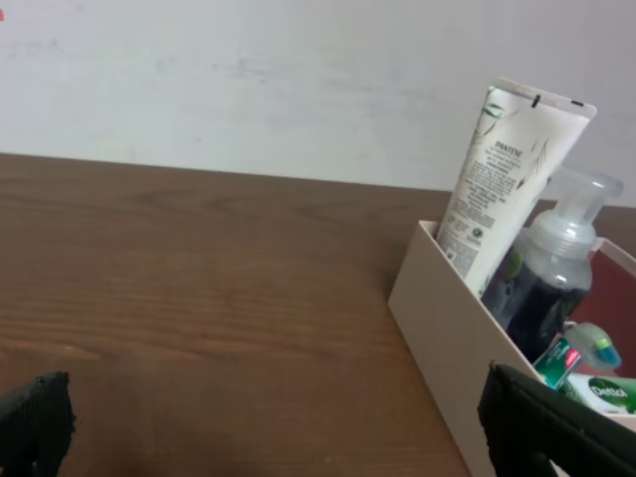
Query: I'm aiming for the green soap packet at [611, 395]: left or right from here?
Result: right
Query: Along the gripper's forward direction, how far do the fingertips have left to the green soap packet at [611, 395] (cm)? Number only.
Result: 15.7
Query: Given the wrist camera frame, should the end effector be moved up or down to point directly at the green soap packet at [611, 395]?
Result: down
